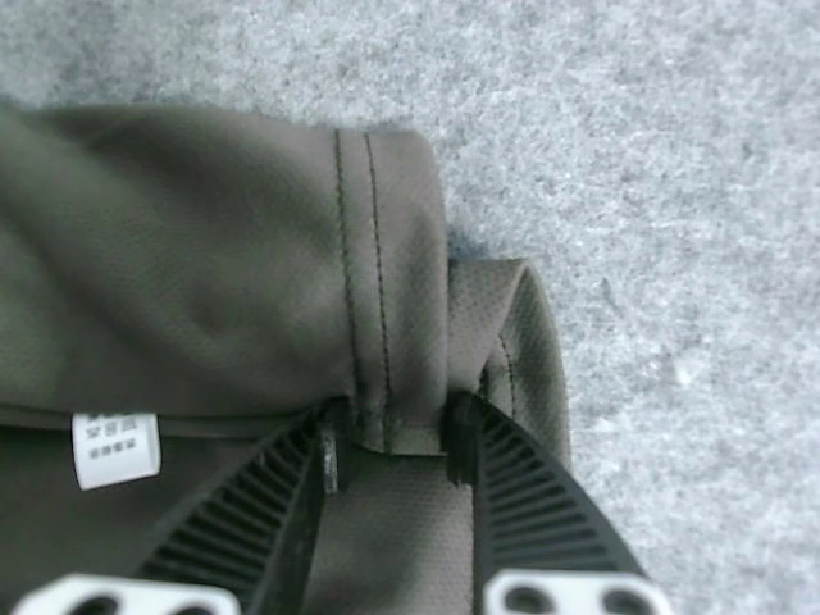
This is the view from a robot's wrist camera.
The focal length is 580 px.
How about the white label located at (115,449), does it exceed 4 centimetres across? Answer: no
